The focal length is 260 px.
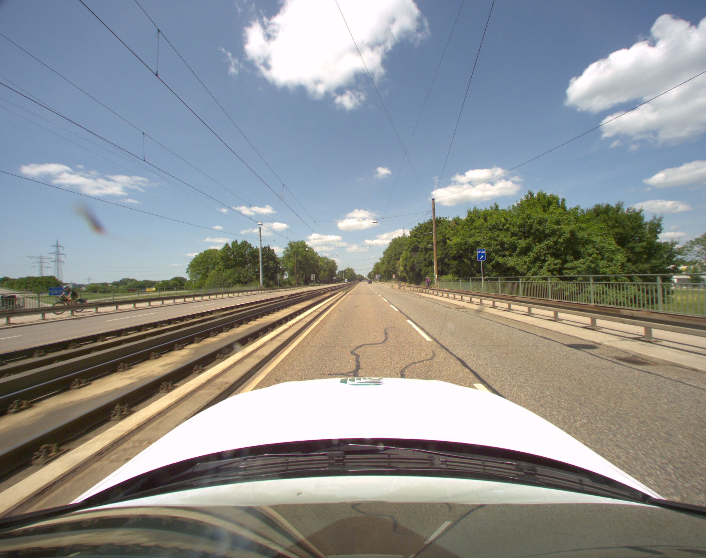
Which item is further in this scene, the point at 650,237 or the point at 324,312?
the point at 650,237

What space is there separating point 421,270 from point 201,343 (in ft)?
135

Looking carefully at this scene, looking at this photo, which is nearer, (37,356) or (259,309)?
(37,356)

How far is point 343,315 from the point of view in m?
11.0

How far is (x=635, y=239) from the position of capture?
3328 cm

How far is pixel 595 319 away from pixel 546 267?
13974 mm

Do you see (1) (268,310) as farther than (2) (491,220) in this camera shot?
No

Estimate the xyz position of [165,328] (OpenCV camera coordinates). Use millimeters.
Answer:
(-6603, 1743, 9048)

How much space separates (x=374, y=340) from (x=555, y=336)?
4519 millimetres

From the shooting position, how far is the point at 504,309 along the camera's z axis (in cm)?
1110

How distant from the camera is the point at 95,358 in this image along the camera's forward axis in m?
4.95

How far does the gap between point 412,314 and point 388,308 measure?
227 centimetres

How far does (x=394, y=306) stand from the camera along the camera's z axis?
14201 mm

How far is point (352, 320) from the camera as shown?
9727 mm

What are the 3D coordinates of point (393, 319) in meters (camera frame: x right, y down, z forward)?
(1.32, 1.51, 9.74)

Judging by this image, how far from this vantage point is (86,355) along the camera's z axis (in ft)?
18.6

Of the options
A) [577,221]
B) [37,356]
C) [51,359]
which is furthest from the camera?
[577,221]

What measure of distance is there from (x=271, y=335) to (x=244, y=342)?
68 centimetres

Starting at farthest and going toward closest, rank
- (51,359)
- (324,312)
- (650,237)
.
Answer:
(650,237), (324,312), (51,359)

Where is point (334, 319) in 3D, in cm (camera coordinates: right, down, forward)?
(-88, 155, 980)

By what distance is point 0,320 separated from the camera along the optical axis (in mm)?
13916

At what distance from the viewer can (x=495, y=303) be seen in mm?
13347

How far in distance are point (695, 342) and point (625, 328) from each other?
1.40 m
